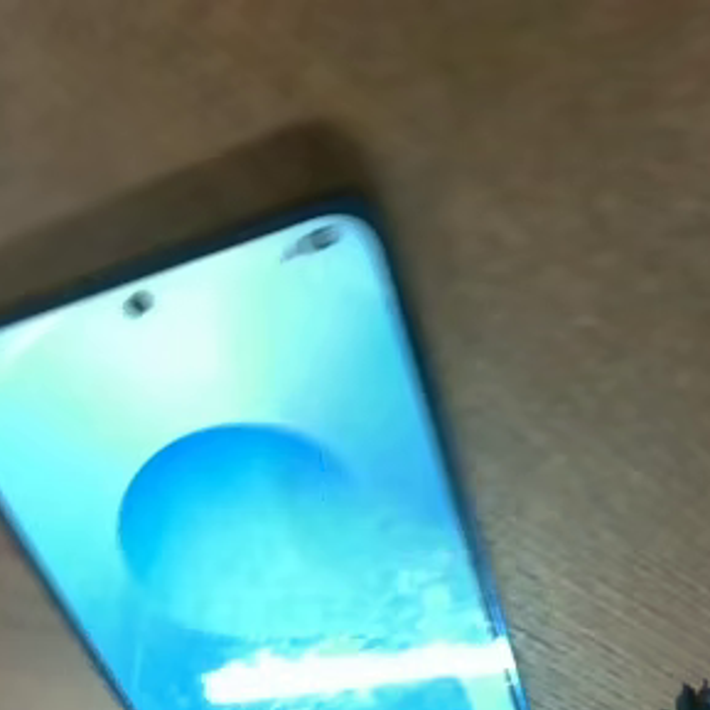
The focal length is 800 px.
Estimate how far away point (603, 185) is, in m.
0.13
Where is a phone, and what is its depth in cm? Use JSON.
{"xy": [185, 413], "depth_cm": 12.8}
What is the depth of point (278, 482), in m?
0.14
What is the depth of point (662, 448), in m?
0.15
